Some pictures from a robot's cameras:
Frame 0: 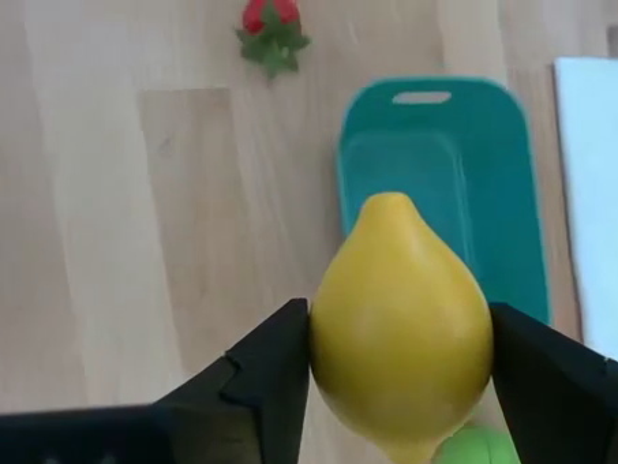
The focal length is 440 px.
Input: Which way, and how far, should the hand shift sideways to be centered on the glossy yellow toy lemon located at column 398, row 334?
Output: Left: 0.4 cm
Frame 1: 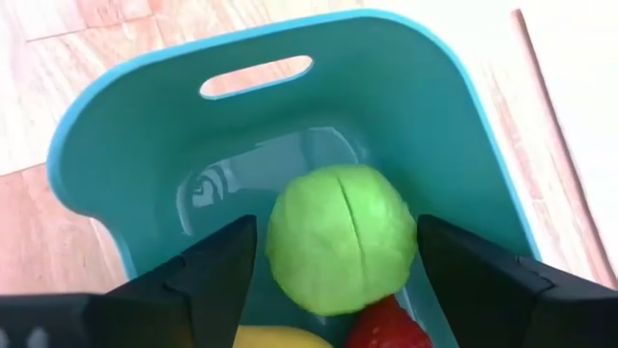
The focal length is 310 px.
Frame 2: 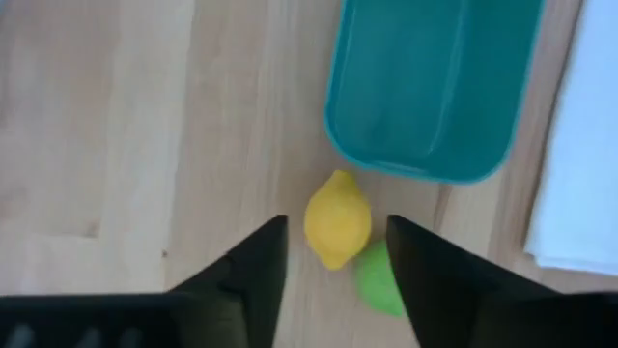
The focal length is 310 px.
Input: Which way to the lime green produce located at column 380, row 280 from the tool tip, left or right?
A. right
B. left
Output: A
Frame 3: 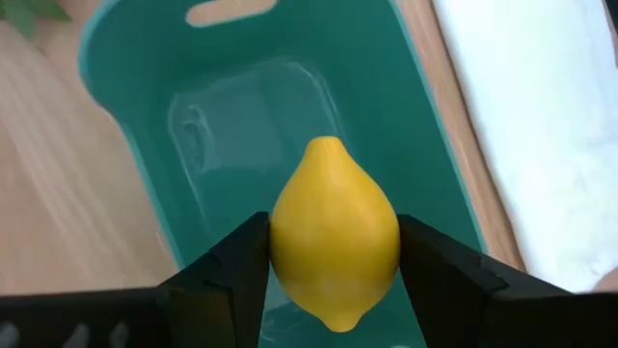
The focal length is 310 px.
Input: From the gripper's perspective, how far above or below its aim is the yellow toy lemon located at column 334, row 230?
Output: Up: 1.0 cm
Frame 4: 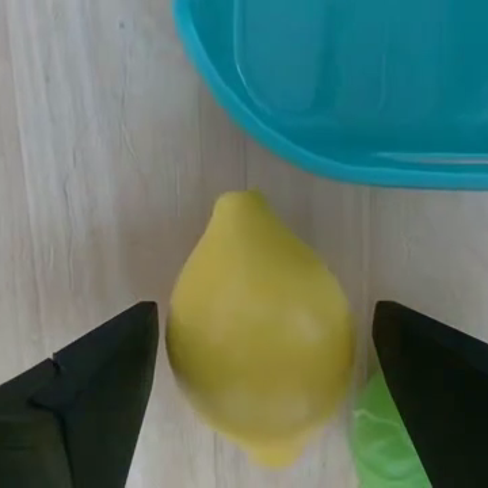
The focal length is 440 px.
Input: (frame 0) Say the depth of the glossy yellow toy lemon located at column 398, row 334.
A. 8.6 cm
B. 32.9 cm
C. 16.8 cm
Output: A
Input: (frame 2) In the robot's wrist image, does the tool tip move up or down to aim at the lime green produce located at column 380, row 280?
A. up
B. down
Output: B
